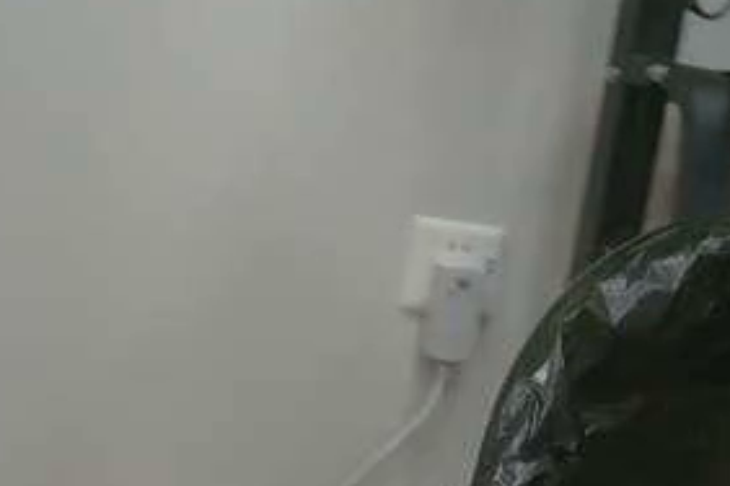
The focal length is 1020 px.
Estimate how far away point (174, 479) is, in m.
0.916
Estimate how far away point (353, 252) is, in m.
0.903
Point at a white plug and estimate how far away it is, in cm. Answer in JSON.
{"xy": [456, 303], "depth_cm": 89.7}
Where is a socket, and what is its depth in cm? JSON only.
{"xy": [433, 239], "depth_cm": 91.0}
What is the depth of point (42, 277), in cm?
85.5
